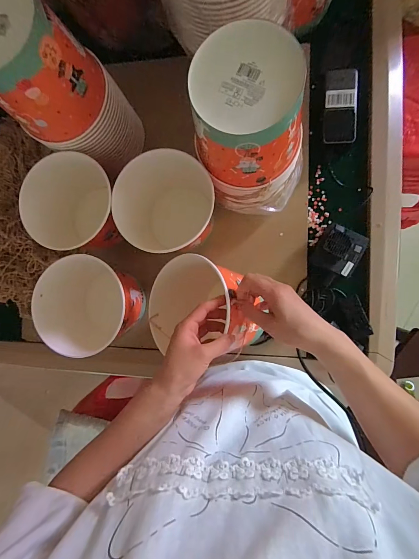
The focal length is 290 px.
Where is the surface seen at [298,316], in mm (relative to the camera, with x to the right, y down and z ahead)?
(104, 43, 339)

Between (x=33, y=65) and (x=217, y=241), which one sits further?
(x=217, y=241)

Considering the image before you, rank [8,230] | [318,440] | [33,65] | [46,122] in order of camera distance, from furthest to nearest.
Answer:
[8,230]
[46,122]
[33,65]
[318,440]

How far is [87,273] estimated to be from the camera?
0.586 meters

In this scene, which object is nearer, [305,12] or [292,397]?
[292,397]

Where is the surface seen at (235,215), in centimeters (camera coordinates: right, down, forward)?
(5.0, -12.5, 56.5)

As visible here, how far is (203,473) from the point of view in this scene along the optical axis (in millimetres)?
258

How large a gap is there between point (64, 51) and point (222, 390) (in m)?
0.490

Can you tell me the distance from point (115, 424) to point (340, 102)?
0.614 m

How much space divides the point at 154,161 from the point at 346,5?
48.7cm

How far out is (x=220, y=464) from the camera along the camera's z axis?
26.4 centimetres

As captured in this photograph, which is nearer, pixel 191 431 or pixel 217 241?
pixel 191 431

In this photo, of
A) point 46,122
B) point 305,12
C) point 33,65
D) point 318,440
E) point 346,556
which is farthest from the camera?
point 305,12

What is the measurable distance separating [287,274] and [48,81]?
1.525 ft

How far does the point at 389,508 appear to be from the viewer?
227 mm

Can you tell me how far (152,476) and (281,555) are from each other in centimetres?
11.9

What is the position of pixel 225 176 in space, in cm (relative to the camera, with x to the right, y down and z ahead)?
(2.3, -15.3, 43.3)

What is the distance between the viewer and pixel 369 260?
1.721 feet

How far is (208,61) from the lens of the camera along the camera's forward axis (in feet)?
1.094

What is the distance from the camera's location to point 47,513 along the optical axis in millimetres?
283

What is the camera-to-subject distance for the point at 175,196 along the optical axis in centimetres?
50.8

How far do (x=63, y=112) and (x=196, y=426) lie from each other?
45.3 centimetres

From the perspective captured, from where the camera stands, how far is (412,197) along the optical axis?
3.293ft
